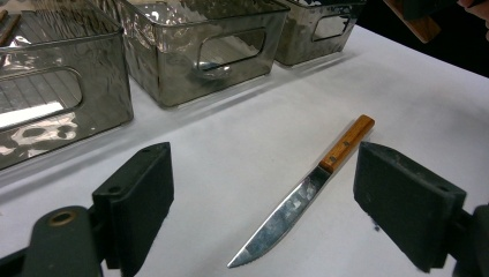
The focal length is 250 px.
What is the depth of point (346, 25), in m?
0.359
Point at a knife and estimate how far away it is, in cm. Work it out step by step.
Position in the image: (277, 225)
Edges: (294, 188), (311, 202)
Size in the image = √((311 − 294)² + (202 − 188)²) = 22 px
Physical size ≈ 1.5 cm
Depth = focal length × physical size / size in the image = 250 × 1.5 / 22 = 17.0 cm
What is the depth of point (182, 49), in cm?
19.5
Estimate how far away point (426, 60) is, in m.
0.444
